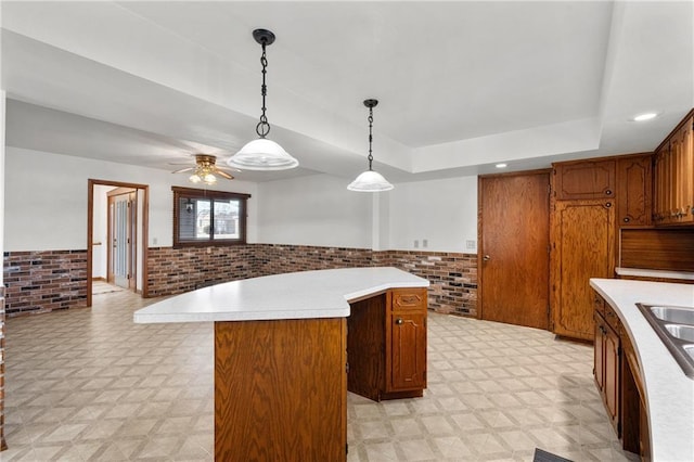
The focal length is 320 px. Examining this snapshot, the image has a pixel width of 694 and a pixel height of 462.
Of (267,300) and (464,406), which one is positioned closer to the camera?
(267,300)

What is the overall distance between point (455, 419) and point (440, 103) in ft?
8.53

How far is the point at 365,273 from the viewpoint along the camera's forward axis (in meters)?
2.86

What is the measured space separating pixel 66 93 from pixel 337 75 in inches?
69.3

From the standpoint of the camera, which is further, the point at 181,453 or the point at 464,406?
the point at 464,406

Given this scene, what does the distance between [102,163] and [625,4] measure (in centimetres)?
664

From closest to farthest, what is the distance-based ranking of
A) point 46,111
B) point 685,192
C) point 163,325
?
1. point 685,192
2. point 46,111
3. point 163,325

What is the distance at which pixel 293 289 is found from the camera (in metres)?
2.17

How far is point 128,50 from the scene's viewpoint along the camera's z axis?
1731mm

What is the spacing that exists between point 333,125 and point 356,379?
2.32m

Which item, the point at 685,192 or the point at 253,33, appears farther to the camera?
the point at 685,192

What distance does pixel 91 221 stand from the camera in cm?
531

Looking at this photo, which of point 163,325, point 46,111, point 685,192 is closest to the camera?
point 685,192

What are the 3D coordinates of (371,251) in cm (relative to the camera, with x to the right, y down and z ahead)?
(42, 34, 546)

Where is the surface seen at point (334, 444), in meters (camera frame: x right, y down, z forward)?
(-0.07, 1.13, 1.69)

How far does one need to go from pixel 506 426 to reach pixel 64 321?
546cm

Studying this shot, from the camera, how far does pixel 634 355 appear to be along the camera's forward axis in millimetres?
1410

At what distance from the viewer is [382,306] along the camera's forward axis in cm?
237

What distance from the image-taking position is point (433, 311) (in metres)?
5.01

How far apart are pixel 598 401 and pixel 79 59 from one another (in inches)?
159

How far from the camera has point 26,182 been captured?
4668 mm

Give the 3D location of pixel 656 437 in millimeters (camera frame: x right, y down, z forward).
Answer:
(795, 531, 816)

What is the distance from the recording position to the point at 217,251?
269 inches
